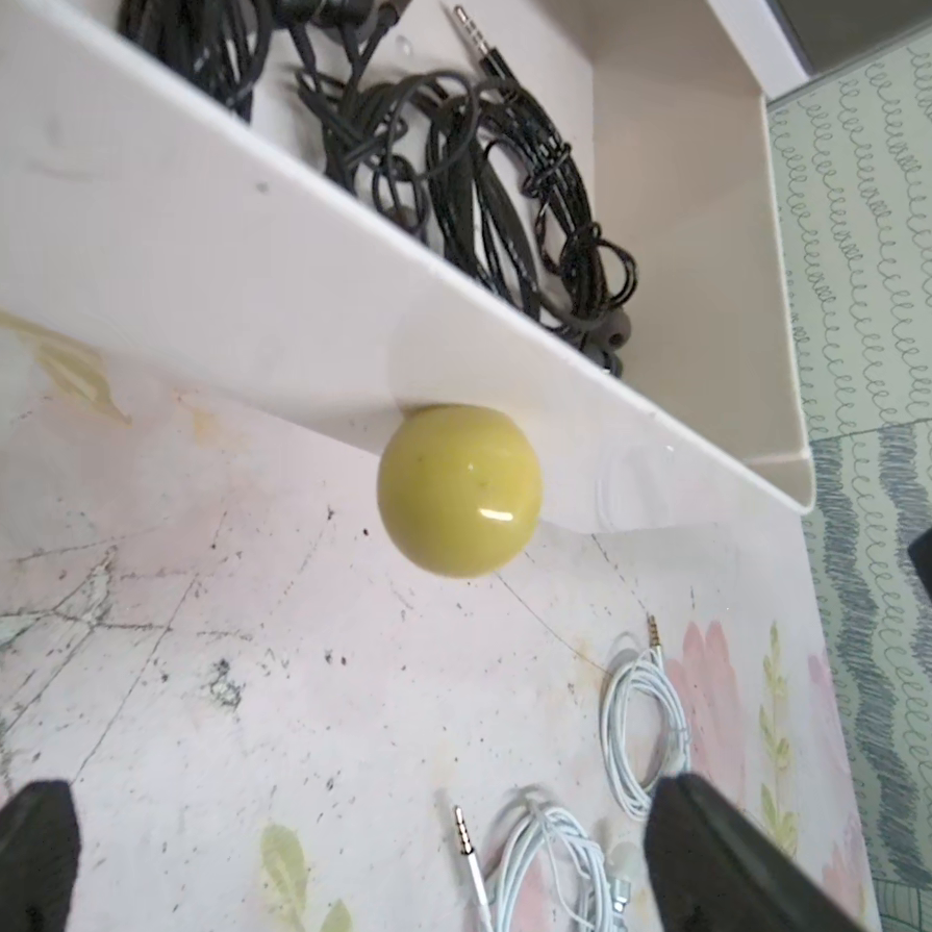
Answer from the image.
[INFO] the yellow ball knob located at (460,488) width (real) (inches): 1.1
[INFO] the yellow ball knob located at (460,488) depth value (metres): 0.113
